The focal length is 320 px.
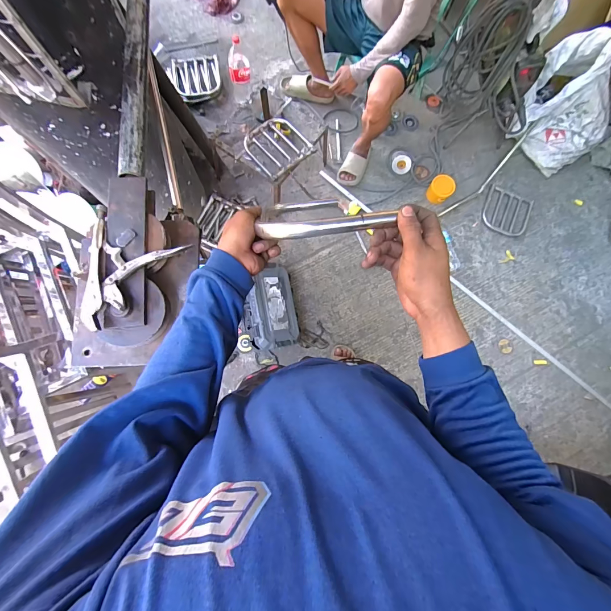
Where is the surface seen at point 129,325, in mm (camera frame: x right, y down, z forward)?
(-300, 34, 543)

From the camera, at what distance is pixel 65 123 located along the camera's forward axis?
78.2 centimetres

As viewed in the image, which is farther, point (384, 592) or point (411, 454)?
point (411, 454)

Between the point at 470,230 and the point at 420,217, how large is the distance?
1461 mm

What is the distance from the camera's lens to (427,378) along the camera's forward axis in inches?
15.80

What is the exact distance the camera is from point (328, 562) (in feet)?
0.537

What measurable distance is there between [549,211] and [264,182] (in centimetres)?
152.6

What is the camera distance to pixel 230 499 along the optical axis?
0.198m

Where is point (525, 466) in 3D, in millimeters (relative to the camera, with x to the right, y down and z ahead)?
(236, 173, 341)

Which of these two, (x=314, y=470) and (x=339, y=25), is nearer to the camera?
(x=314, y=470)

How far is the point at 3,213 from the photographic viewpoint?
0.972m

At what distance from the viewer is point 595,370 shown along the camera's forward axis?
1555mm

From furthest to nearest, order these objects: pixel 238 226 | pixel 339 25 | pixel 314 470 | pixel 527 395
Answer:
pixel 527 395, pixel 339 25, pixel 238 226, pixel 314 470

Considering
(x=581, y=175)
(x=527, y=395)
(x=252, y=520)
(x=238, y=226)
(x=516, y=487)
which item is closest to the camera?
(x=252, y=520)

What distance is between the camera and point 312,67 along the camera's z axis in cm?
152.7

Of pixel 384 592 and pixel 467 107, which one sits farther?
pixel 467 107

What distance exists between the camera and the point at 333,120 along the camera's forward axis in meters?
1.744

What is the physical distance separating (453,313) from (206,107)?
1.869m

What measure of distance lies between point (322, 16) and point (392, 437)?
69.10 inches

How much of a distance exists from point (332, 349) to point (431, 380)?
112.7 centimetres

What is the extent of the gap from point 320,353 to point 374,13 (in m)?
1.424

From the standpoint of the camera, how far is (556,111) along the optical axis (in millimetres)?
1580

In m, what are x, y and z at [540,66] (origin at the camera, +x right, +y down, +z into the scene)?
(0.974, -0.993, 1.318)
